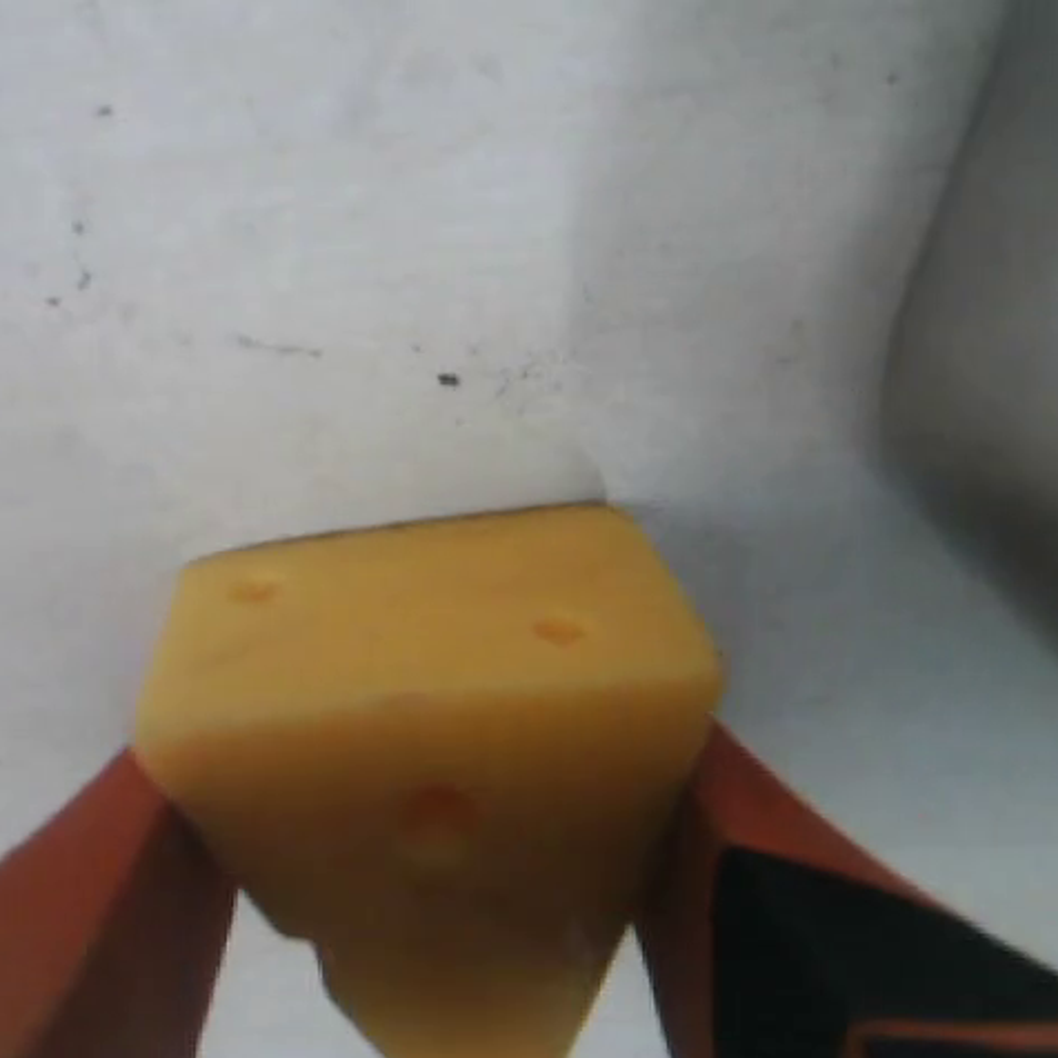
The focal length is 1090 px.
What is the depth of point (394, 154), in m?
0.102
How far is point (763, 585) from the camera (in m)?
0.129
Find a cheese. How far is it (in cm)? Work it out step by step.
Position in the image: (421, 690)
Edge pixels: (156, 785), (683, 785)
Apparent size = 683 − 156 = 527 px
True size ≈ 4.4 cm
Depth = focal length × true size / apparent size = 1090 × 4.4 / 527 = 9.1 cm
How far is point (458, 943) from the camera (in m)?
0.102
